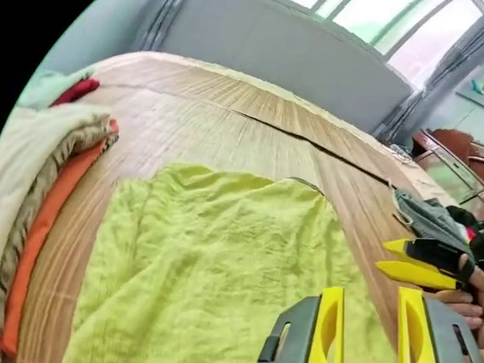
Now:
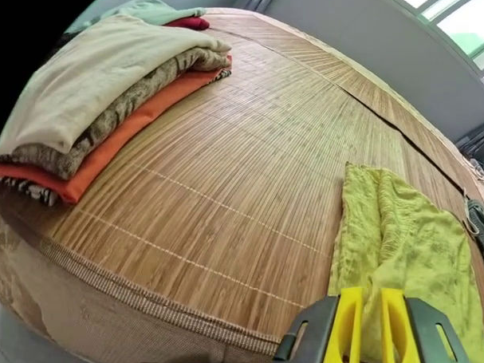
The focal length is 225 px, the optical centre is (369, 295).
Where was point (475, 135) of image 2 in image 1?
[390, 120]
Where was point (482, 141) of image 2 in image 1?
[398, 125]
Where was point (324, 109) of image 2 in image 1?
[220, 144]
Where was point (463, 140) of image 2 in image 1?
[379, 129]
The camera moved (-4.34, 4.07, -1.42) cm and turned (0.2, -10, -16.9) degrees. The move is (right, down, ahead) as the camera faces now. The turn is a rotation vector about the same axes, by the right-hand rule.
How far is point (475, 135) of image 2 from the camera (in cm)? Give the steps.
Same point in image 1: (390, 120)
Lens distortion: too large to triangulate
Depth by eye ≈ 206.7 cm
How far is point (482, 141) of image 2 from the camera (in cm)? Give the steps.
Same point in image 1: (398, 125)
Lens distortion: too large to triangulate
Depth by eye ≈ 207.9 cm
